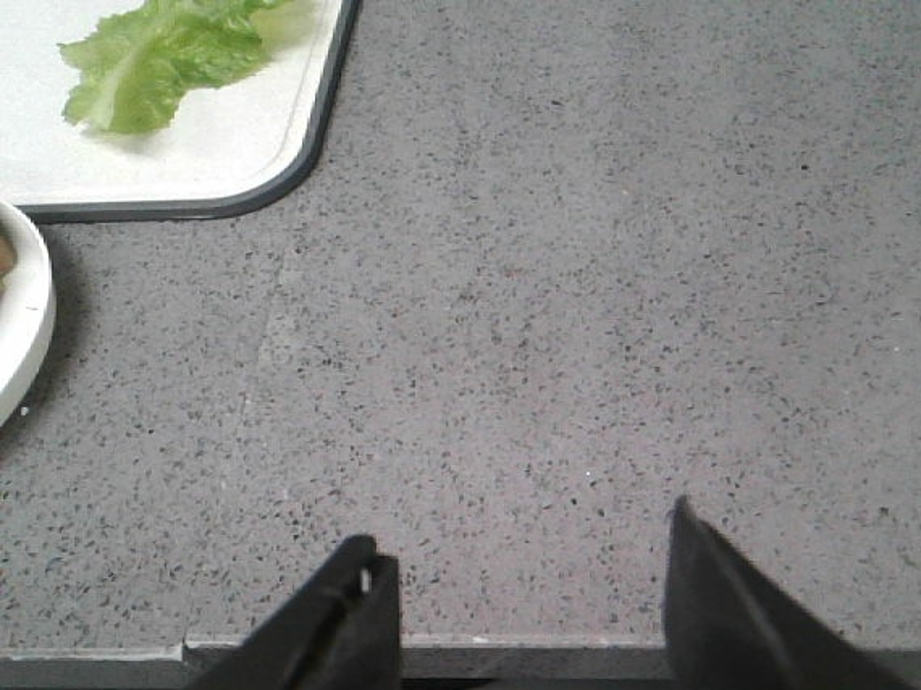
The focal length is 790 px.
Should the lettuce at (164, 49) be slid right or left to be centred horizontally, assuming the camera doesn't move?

Right

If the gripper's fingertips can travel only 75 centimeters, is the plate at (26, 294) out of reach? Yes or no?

No

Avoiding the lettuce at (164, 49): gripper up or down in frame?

Down

